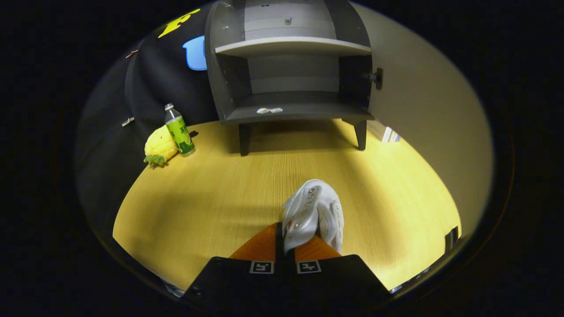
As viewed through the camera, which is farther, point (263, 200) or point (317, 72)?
point (317, 72)

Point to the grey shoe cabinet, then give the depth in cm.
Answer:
[291,66], 42.6 cm

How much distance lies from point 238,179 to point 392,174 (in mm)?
374

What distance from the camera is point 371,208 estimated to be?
0.229 m

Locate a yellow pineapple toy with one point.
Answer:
(159,146)

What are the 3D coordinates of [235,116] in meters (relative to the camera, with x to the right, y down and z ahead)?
(-0.111, -0.121, 0.293)

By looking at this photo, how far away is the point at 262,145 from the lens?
0.406 meters

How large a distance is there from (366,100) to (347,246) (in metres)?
0.369

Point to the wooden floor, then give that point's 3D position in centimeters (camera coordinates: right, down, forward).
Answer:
(211, 198), at (-15.5, 8.3, 26.8)

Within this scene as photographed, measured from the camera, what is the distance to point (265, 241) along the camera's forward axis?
10.1cm

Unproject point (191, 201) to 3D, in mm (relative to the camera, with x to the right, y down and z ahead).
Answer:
(-207, 95, 260)

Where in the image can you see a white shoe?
[313,211]

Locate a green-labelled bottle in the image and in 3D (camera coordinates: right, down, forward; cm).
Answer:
(178,130), at (-32.6, -11.9, 34.0)

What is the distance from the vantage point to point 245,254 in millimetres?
79

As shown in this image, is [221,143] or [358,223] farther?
[221,143]

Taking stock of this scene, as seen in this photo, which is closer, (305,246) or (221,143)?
(305,246)

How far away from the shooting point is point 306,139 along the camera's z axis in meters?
0.418

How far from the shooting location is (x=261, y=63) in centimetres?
41.2

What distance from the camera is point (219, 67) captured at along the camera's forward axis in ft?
0.692

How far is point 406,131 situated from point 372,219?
7.39 inches

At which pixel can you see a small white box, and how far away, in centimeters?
[385,131], 37.2 centimeters

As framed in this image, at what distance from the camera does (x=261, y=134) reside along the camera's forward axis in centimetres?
45.7

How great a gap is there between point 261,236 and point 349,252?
6.34 inches
